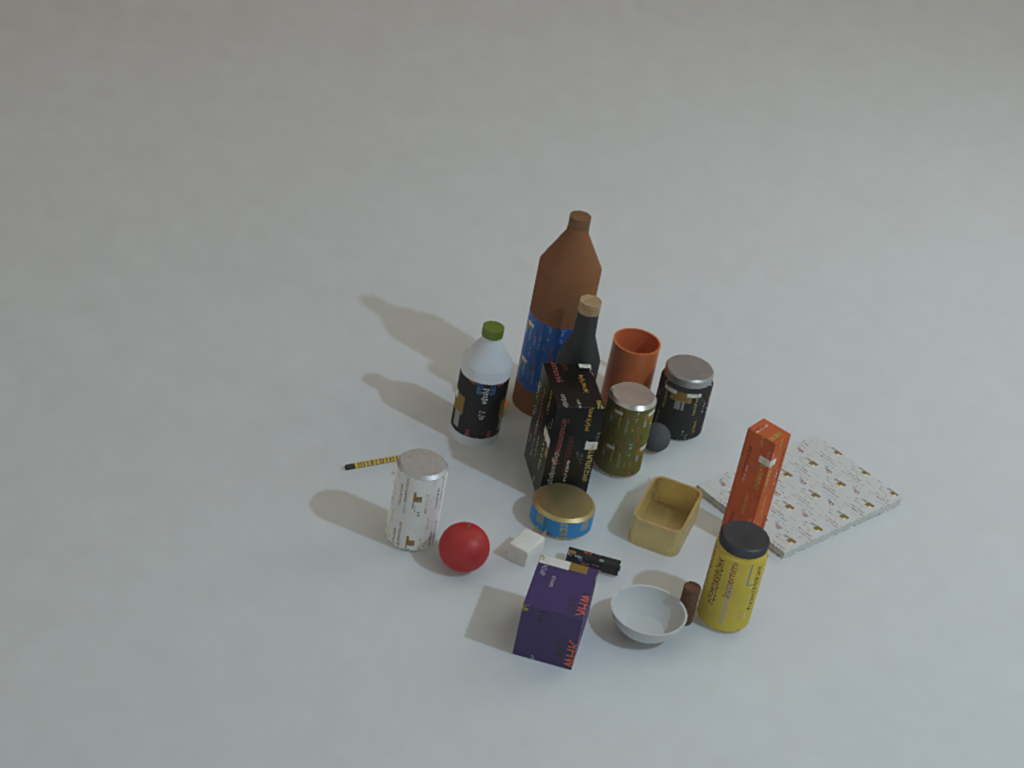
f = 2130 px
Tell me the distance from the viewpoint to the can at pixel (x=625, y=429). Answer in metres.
2.90
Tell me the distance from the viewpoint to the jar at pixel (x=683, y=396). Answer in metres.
3.00
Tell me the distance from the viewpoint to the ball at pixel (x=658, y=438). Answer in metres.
2.99
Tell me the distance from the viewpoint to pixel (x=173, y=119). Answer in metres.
3.60
